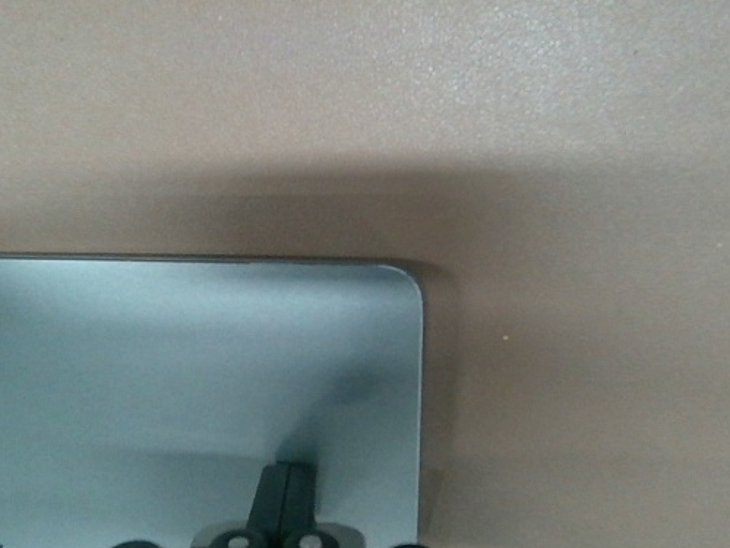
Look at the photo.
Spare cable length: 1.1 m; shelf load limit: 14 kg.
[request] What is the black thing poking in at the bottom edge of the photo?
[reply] Probably part of the gripper.
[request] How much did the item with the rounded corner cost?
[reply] Can't tell from the photo.
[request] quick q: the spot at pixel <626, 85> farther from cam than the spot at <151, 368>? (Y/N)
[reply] N
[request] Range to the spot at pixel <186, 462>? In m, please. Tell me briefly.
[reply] Estimated at 0.161m.
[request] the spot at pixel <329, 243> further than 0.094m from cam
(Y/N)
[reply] Y
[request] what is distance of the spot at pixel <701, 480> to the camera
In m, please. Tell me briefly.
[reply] Approximately 0.149m.
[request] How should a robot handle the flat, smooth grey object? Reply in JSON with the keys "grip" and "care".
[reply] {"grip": "hold it gently by its edges", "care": "avoid scratching or pressing hard on the smooth surface"}
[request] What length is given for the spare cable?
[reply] The spare cable's length is given as 1.1 m.
